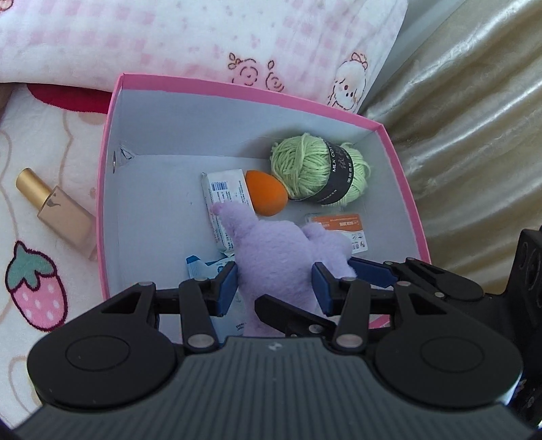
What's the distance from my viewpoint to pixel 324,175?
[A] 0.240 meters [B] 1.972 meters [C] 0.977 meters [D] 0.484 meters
[A]
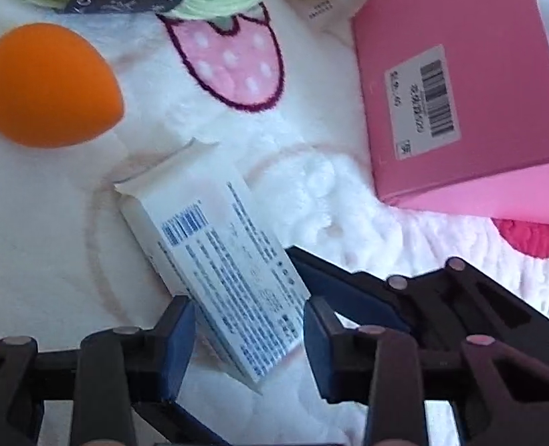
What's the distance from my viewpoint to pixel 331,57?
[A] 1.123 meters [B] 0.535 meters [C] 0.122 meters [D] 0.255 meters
[D]
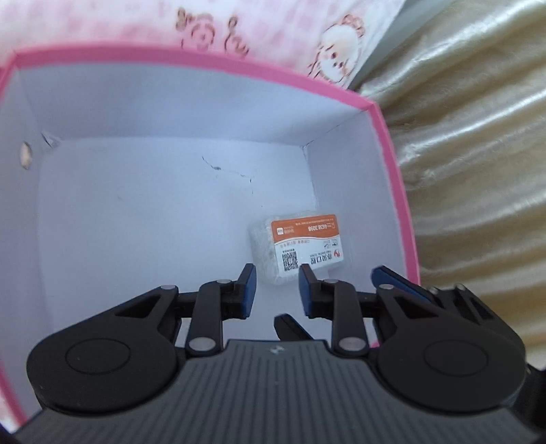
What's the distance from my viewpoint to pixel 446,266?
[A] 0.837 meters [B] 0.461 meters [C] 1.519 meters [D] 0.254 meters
[B]
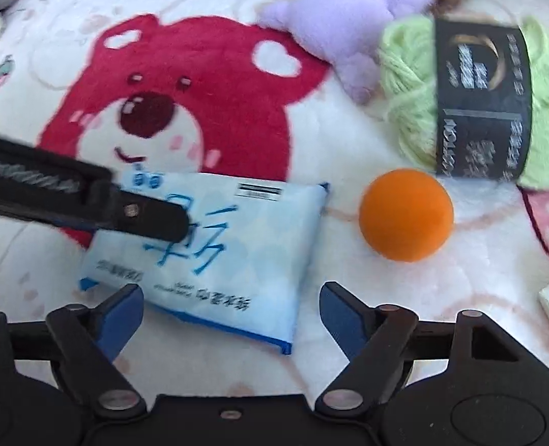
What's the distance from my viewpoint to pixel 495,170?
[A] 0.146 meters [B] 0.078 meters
[A]
